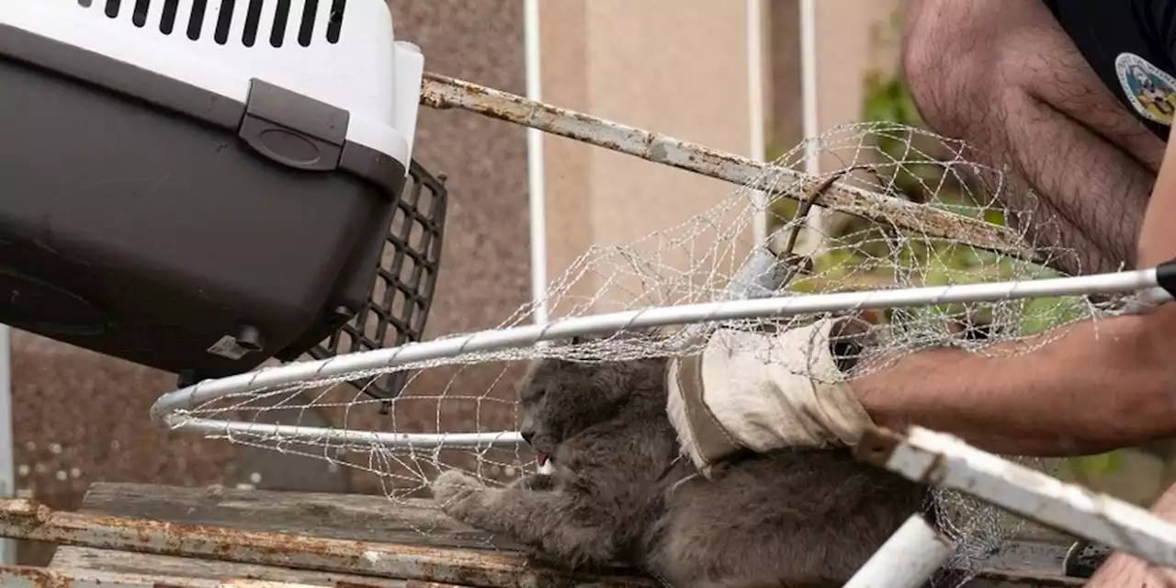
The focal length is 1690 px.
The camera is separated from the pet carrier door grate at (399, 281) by 4.4 ft.
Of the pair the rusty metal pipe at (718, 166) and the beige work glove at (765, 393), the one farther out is the rusty metal pipe.
